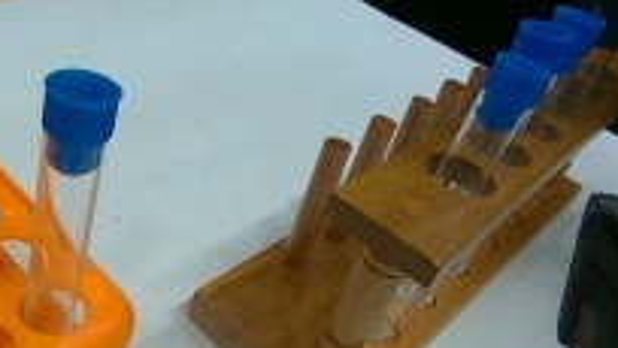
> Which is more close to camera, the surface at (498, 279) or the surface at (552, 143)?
The surface at (552, 143).
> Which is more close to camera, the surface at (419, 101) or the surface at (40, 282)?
The surface at (40, 282).
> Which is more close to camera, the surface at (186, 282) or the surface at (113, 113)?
The surface at (113, 113).
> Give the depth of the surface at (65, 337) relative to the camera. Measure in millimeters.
160 millimeters.
